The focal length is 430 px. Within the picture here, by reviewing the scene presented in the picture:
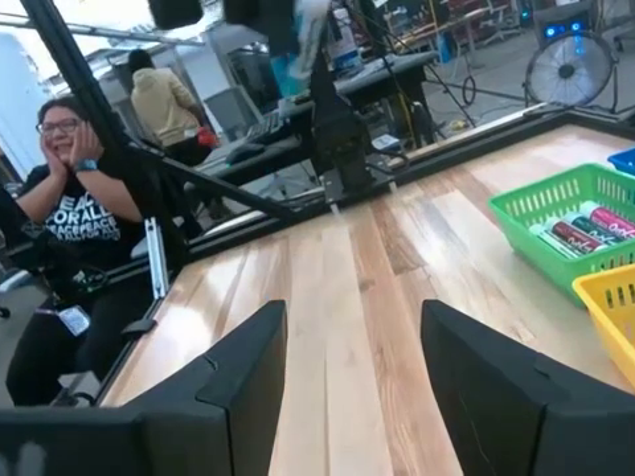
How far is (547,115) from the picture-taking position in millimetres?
734

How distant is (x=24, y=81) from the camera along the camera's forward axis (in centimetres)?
348.6

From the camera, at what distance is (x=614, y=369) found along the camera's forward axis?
0.282 metres

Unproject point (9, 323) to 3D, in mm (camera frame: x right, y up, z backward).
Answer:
(-2596, -720, -3556)

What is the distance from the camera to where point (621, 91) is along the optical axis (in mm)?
3143

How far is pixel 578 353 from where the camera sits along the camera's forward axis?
303mm

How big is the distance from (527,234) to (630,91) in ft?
11.663

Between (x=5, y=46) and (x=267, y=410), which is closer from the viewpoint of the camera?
(x=267, y=410)

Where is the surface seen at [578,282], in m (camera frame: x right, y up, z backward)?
(0.172, -0.029, -0.283)

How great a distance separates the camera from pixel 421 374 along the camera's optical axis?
34.1 cm

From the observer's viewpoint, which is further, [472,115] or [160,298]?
[472,115]

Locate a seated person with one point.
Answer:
(86, 172)

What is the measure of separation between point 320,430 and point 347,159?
50.0 centimetres

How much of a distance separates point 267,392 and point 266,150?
3.799 feet

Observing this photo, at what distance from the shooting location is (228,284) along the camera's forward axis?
0.645 meters

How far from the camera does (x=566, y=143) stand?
25.34 inches

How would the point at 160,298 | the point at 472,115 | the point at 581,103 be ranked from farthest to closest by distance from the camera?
the point at 472,115, the point at 581,103, the point at 160,298

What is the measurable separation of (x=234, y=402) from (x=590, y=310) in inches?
10.73
